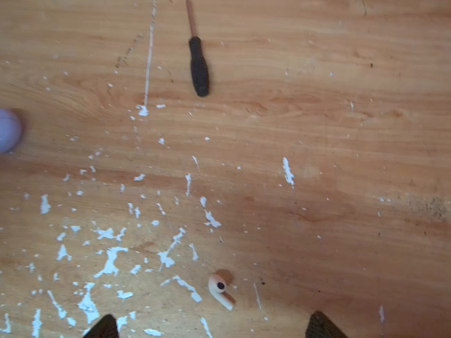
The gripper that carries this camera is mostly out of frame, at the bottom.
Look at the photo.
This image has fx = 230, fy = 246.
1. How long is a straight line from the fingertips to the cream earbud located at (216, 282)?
10.7 cm
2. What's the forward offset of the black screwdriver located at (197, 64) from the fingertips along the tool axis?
24.2 cm
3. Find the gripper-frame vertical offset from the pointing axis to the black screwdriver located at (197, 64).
up: 8.7 cm
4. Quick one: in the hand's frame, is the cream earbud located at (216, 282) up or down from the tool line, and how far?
down: 6.7 cm
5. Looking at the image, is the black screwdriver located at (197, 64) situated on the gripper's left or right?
left
